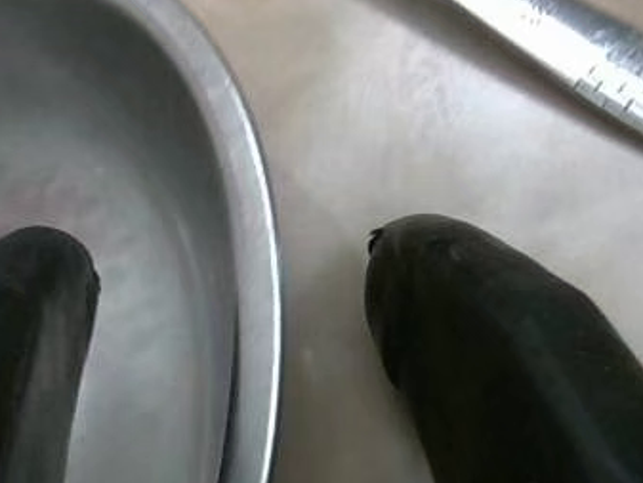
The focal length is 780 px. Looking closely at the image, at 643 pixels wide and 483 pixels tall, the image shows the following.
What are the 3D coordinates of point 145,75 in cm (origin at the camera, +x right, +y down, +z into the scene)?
(-3.1, -2.9, 13.3)

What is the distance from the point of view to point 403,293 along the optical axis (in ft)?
0.308

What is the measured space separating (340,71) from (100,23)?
4.4 centimetres

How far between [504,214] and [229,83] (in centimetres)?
4.4

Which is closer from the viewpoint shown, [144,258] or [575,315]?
[575,315]

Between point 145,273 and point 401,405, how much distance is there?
0.052 m

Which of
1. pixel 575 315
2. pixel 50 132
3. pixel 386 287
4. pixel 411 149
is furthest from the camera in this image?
pixel 50 132

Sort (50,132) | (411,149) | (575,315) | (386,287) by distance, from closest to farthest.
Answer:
(575,315) < (386,287) < (411,149) < (50,132)

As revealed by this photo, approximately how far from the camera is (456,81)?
12.5cm

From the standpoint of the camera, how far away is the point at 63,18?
0.467ft

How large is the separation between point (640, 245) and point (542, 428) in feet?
0.157

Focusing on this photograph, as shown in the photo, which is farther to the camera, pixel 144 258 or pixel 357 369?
pixel 144 258

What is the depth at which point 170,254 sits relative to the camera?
128 millimetres

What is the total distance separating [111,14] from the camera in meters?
0.135

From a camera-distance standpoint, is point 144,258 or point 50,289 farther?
point 144,258

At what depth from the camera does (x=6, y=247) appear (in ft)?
0.284

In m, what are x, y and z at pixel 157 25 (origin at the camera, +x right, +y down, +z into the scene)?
(-0.027, -0.036, 0.129)

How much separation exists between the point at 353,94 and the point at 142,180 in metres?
0.040

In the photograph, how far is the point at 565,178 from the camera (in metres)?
0.112

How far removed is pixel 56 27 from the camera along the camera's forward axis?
144mm

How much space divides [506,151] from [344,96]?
0.028 m

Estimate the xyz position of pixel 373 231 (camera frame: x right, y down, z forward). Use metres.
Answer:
(0.007, -0.001, 0.113)

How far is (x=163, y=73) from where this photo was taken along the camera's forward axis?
0.419ft
